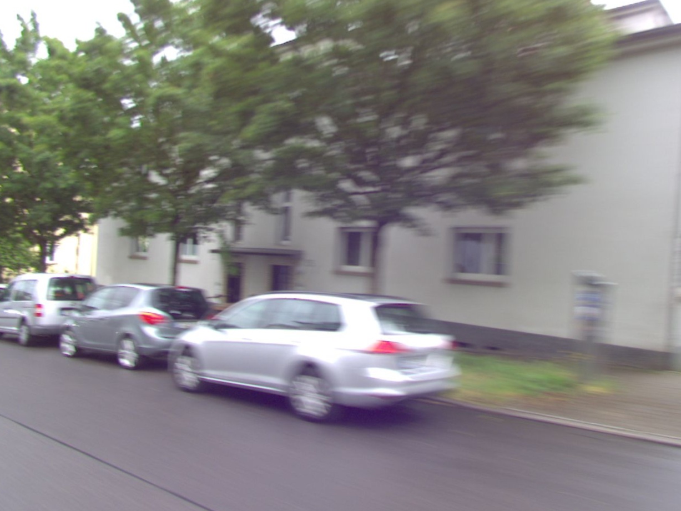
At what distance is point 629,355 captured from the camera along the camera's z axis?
395 inches

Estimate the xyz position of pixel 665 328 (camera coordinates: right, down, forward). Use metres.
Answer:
(5.90, 1.29, 9.63)

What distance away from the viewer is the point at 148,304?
1038 cm

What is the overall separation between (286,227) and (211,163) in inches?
125

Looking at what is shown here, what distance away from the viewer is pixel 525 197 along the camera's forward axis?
29.8ft

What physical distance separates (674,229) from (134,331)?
9.93 metres

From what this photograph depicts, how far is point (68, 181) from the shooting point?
19.2 meters

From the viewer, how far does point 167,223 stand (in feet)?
51.2

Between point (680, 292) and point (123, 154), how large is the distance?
45.5ft

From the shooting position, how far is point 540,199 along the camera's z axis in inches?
367

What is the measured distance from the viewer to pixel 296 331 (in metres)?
6.66

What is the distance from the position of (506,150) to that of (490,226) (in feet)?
9.02

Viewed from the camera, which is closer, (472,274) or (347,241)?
(472,274)

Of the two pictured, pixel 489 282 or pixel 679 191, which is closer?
pixel 679 191

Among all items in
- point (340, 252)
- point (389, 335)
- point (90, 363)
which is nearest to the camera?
point (389, 335)

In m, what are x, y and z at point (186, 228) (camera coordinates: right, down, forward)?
(-3.98, -0.68, 14.71)

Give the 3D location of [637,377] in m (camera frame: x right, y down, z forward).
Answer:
(5.10, 2.02, 9.12)

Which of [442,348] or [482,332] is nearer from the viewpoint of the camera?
[442,348]

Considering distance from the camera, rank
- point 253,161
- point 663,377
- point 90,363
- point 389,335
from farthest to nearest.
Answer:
point 253,161, point 90,363, point 663,377, point 389,335

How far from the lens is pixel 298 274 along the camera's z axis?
16641 millimetres

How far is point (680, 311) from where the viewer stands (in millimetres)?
9588

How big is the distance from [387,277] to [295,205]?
4.16m

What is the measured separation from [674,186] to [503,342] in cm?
449
